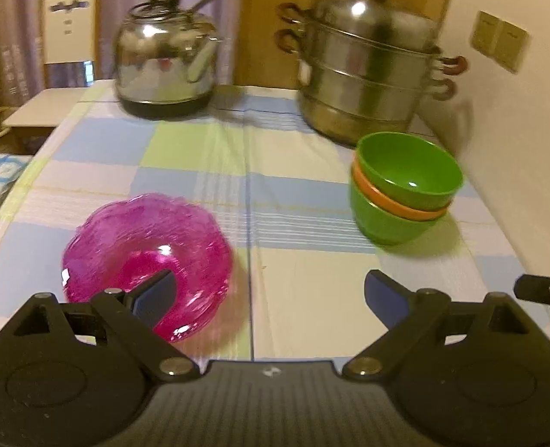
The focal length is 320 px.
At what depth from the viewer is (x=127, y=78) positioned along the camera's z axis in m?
0.528

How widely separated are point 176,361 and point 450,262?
461 mm

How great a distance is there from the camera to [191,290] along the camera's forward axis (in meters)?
0.324

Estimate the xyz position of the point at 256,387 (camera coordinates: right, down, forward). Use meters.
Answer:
(-0.003, 0.032, 0.056)

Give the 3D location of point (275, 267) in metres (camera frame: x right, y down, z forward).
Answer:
(0.000, 0.053, 0.390)

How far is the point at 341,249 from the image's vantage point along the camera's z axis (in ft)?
1.382

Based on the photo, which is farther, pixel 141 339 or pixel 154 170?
pixel 154 170

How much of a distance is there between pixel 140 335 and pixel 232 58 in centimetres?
76.0

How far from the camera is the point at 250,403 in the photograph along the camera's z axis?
52 mm

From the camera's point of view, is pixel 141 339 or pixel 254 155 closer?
pixel 141 339

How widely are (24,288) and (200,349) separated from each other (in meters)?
0.225

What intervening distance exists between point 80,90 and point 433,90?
1.577 meters

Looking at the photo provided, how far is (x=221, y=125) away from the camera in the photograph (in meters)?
0.597

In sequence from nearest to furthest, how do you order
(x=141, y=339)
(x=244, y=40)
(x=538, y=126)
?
(x=141, y=339) → (x=538, y=126) → (x=244, y=40)

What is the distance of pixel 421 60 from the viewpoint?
1.531ft

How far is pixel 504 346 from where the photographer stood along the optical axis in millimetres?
59

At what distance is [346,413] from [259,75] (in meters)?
0.784

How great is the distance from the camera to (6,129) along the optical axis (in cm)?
118.4

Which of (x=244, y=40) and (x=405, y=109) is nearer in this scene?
(x=405, y=109)

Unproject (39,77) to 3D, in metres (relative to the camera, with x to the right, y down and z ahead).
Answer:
(-1.310, -0.779, 1.297)

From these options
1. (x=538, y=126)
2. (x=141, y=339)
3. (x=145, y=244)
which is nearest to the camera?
(x=141, y=339)

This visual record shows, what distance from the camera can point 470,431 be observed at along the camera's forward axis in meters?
0.039

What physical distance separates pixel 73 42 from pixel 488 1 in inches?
66.23
